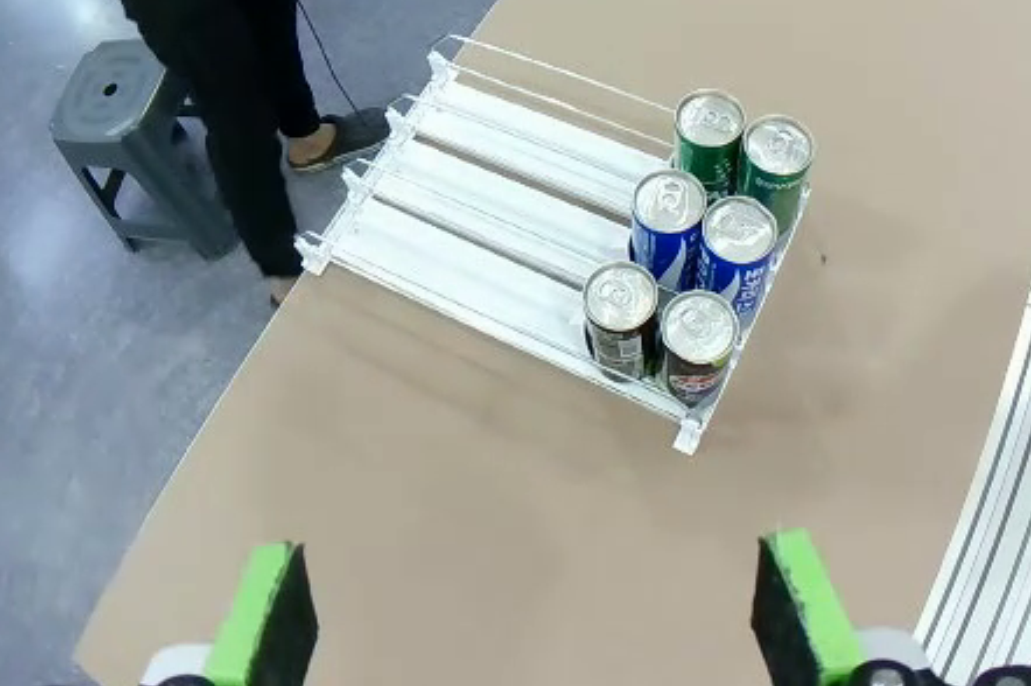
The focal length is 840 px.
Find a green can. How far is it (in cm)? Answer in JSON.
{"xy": [710, 115], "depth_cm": 59.4}
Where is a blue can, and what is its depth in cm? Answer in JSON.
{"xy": [742, 236], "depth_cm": 55.0}
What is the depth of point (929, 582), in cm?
57.2
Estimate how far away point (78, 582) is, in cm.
150.7
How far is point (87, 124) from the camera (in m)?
1.47
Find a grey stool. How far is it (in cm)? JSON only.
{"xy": [120, 110], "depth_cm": 147.0}
